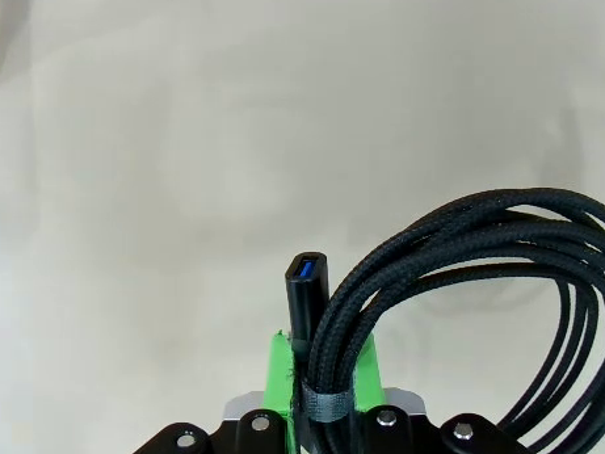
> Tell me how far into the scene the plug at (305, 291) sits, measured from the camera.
Close to 13.2 cm.
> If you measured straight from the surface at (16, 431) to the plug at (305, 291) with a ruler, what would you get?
Just about 33.5 cm.
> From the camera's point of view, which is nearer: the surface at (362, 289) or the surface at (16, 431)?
the surface at (362, 289)
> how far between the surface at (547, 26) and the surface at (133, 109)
It's about 22.8 cm.
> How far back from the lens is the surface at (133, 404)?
Depth: 29.2 cm.
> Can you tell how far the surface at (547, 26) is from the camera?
It's 21.3 cm away.
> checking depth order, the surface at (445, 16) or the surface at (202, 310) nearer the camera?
The surface at (445, 16), by the look of it.
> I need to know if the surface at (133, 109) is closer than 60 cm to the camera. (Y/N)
Y
